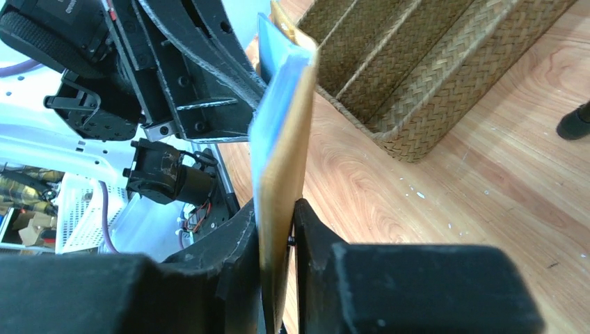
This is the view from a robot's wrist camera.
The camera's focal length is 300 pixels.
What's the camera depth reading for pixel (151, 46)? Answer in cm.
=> 17.4 centimetres
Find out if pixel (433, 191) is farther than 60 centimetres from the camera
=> No
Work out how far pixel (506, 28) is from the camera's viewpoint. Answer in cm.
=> 22.8 centimetres
